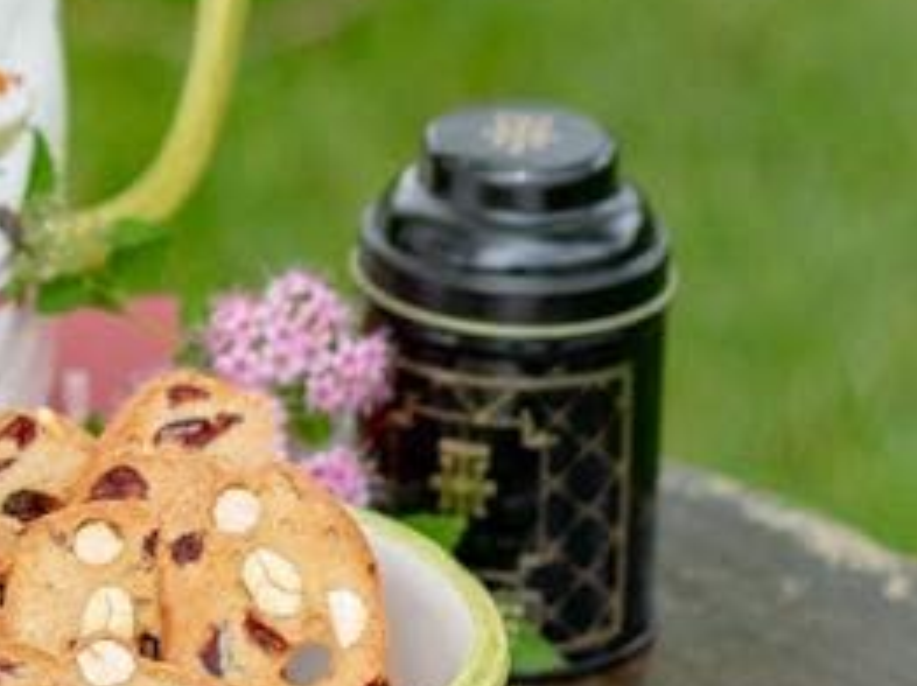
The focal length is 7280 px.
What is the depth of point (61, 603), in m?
1.287
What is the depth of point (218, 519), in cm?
129.5
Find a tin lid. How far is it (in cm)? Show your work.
Location: (516, 225)
Opposite edges: (365, 215), (663, 232)
Apparent size = √((663 - 365)² + (232 - 215)²) = 298 px
Physical size ≈ 5.8 cm
Depth = focal length × physical size / apparent size = 7280 × 5.8 / 298 = 141.7 cm
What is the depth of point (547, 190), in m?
1.413
